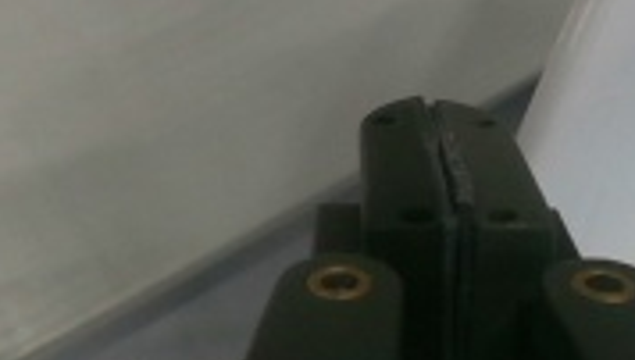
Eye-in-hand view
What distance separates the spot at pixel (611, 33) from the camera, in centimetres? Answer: 13.1 cm
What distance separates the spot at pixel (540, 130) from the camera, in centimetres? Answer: 12.3 cm
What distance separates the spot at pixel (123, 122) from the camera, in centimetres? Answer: 17.4 cm
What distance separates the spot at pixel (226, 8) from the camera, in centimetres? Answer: 18.3 cm
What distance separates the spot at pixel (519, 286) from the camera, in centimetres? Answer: 8.0 cm
